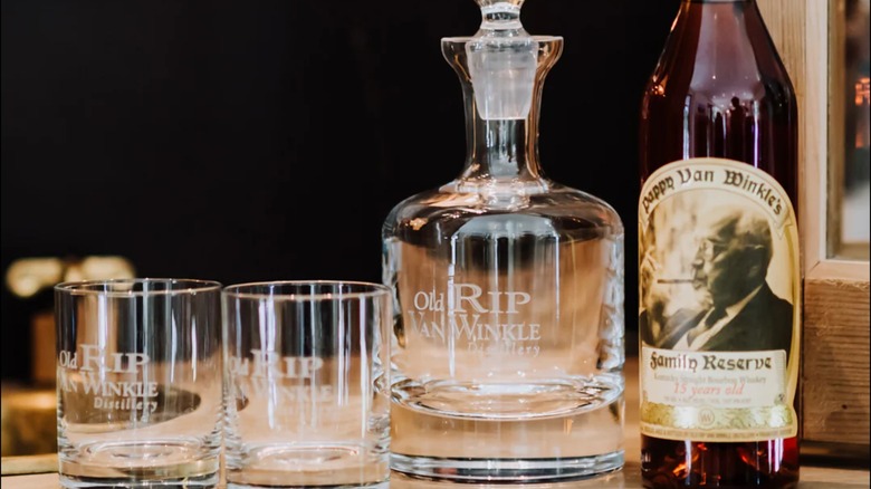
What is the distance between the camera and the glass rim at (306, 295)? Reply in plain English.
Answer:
In camera coordinates, the glass rim at (306, 295) has a depth of 93.2 cm.
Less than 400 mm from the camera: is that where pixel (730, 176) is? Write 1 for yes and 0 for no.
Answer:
0
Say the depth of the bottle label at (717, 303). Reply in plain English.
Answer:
The depth of the bottle label at (717, 303) is 92.9 cm.
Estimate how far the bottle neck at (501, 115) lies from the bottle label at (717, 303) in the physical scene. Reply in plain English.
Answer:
Going straight from the bottle label at (717, 303) to the bottle neck at (501, 115) covers 15.8 cm.
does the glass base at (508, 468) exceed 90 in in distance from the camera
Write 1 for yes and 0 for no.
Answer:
0
